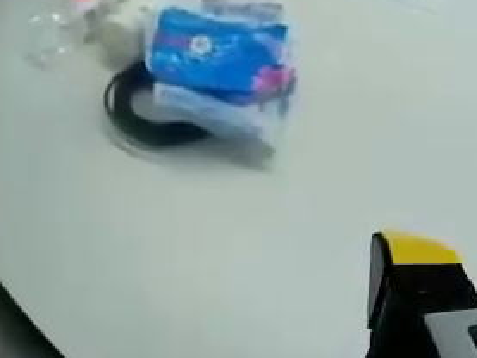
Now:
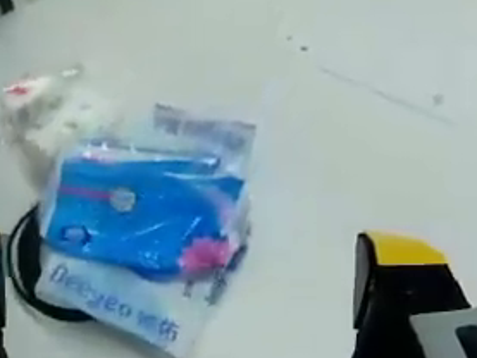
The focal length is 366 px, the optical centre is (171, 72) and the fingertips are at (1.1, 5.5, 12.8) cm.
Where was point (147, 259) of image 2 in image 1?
[228, 84]
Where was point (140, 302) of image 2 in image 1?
[229, 114]
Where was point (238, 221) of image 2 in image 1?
[288, 56]
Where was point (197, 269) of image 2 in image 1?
[266, 89]
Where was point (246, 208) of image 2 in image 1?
[290, 51]
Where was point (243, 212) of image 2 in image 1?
[290, 53]
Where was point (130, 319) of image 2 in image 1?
[227, 122]
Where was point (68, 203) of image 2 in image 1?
[161, 49]
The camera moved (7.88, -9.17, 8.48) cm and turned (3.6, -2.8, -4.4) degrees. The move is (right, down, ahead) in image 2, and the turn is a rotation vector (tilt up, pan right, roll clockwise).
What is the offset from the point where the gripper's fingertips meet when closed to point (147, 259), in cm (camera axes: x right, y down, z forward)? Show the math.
In image 1: (228, 84)
Lens distortion: too large to triangulate
Depth by eye ≈ 22.3 cm
Right of the camera ≈ -1.7 cm
Down from the camera ≈ 12.6 cm
Offset = (right, down, depth) - fingertips = (-1.7, 12.6, 22.3) - (1.1, 5.5, 12.8) = (-2.8, 7.1, 9.5) cm
Would the fingertips close on that exact spot? no
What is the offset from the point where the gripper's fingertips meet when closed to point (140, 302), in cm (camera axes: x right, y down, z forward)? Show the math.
In image 1: (229, 114)
Lens distortion: too large to triangulate
Depth by eye ≈ 20.3 cm
Right of the camera ≈ -2.0 cm
Down from the camera ≈ 14.9 cm
Offset = (right, down, depth) - fingertips = (-2.0, 14.9, 20.3) - (1.1, 5.5, 12.8) = (-3.1, 9.4, 7.5) cm
Would the fingertips close on that exact spot? no
